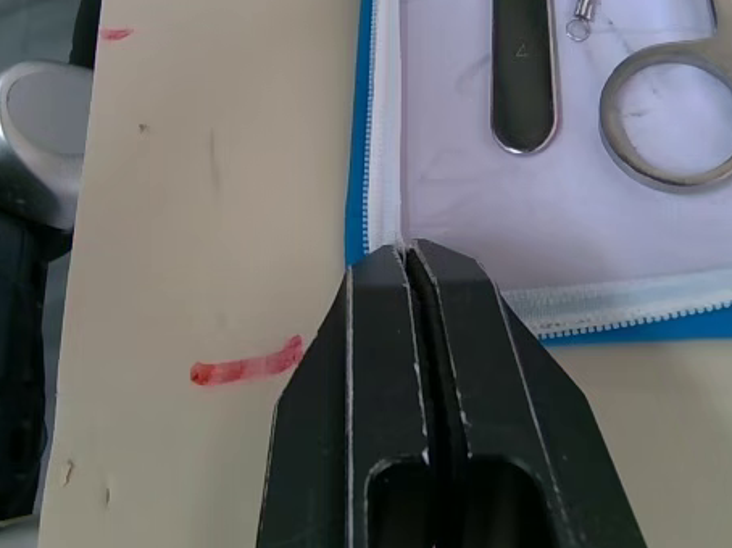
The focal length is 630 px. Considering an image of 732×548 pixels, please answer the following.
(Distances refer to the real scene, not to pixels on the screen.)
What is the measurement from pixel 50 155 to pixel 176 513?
257 millimetres

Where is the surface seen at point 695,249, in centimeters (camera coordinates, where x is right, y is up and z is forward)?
(5.0, 0.4, 9.6)

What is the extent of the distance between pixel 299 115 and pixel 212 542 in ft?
0.26

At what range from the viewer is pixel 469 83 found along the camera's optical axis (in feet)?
0.38

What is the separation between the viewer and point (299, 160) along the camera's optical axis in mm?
123

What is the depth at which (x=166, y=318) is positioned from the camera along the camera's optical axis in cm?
12.0

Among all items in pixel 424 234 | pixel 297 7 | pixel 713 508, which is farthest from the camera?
pixel 297 7

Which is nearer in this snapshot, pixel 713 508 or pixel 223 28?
pixel 713 508

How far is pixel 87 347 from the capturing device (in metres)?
0.12

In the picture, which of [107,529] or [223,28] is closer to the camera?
[107,529]

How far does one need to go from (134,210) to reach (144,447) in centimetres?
4.9

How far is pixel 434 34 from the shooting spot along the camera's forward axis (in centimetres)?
12.3

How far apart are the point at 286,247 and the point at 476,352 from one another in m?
0.06

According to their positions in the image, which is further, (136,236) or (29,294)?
(29,294)

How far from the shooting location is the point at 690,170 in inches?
3.94

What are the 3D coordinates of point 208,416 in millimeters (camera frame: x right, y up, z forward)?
(-27, -25, 111)

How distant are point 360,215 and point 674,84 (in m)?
0.06

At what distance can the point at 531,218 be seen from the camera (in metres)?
0.10

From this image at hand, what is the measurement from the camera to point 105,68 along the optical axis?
0.501 feet

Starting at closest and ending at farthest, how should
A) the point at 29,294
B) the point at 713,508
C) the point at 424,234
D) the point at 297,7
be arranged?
the point at 713,508 < the point at 424,234 < the point at 297,7 < the point at 29,294

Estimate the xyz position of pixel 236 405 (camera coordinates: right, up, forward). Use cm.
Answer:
(-2.2, -2.2, 11.0)

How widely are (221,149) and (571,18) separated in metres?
0.07

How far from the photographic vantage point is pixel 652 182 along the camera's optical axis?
100 millimetres
